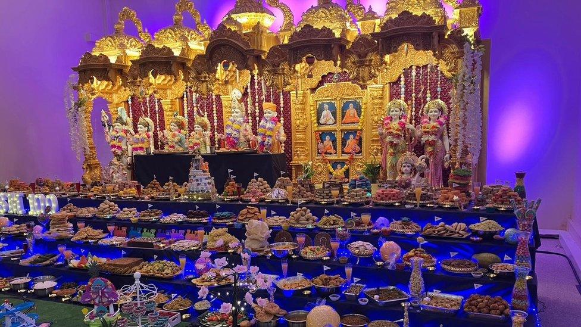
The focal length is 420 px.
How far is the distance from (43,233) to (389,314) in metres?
4.60

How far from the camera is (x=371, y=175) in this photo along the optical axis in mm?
6812

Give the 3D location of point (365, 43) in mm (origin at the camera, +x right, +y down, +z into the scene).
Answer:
(1006, -1620, 5652)

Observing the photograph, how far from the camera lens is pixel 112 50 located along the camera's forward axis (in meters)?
7.96

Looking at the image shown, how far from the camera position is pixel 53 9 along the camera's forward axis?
9.75 m

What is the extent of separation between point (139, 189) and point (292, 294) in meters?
3.48

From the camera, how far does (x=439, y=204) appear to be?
14.3 ft

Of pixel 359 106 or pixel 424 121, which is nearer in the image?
pixel 424 121

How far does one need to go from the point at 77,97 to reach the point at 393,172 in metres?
7.12

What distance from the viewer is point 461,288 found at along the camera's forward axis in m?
3.45

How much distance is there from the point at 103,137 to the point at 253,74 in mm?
4991

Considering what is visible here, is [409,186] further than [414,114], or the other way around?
[414,114]

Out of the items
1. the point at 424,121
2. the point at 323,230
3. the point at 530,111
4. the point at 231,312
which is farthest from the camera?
the point at 530,111

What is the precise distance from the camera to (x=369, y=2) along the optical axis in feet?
26.6

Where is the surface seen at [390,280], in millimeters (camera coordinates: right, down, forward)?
(885, 1036, 3725)

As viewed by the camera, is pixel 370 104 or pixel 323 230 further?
pixel 370 104

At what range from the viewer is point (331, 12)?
6.00 metres

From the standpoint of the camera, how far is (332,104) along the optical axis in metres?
8.06

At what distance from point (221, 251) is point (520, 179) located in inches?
129

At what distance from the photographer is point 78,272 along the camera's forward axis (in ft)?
15.5

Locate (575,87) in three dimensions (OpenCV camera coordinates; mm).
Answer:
(4659, -1236, 6863)

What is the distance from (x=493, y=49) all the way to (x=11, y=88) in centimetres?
966

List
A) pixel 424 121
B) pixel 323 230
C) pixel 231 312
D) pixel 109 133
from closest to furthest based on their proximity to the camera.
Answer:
1. pixel 231 312
2. pixel 323 230
3. pixel 424 121
4. pixel 109 133
